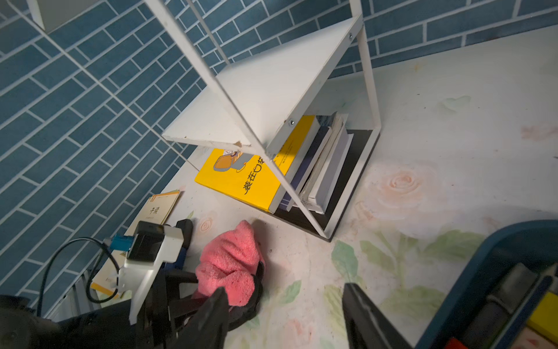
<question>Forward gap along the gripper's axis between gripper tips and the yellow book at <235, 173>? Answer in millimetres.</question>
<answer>The yellow book at <235, 173>: 224mm.</answer>
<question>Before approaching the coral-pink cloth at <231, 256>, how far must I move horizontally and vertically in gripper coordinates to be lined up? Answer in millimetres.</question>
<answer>Go 72mm to the left and 124mm down.</answer>
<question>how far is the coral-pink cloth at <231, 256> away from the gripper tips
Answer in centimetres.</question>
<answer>About 20.0cm from the coral-pink cloth at <231, 256>.</answer>
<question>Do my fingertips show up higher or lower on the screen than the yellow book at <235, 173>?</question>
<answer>The fingertips are lower in the camera image.</answer>
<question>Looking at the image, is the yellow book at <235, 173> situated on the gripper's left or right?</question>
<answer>Confirmed: left.</answer>
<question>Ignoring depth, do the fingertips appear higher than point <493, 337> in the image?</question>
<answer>Yes.</answer>
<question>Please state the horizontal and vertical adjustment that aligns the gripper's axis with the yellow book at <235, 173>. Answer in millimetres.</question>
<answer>Move 77mm to the left and 44mm down.</answer>
